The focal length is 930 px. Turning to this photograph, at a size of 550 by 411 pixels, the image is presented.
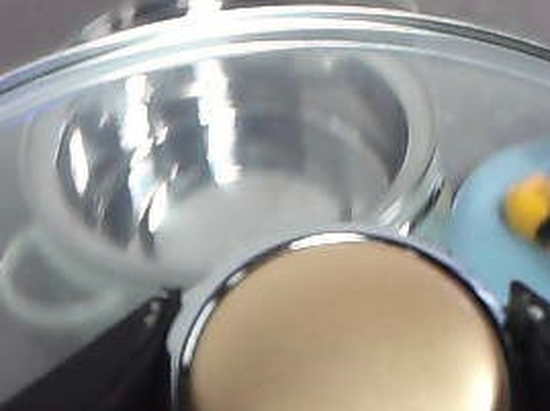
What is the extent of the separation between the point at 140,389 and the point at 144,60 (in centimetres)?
15.2

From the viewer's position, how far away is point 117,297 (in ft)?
1.694

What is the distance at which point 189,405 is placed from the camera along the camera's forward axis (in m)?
0.103

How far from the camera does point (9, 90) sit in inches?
9.02

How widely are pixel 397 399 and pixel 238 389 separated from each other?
0.056 feet

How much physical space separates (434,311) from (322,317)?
0.042 feet

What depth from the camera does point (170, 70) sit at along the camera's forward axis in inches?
10.18

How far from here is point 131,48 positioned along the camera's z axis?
23.6 cm

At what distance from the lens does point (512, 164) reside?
2.117 feet

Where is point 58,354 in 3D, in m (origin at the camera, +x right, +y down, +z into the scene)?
(-0.125, 0.086, 0.561)

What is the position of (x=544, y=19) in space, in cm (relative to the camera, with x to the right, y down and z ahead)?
(22.6, -15.6, 75.7)

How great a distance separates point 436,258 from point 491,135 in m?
0.577

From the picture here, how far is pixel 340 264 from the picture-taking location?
0.110 m

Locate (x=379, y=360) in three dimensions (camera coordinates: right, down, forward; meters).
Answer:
(0.011, 0.017, 0.103)

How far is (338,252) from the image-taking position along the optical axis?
0.365ft

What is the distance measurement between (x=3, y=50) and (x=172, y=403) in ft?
2.381

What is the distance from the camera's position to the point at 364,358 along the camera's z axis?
0.337 feet

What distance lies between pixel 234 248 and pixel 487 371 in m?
0.410
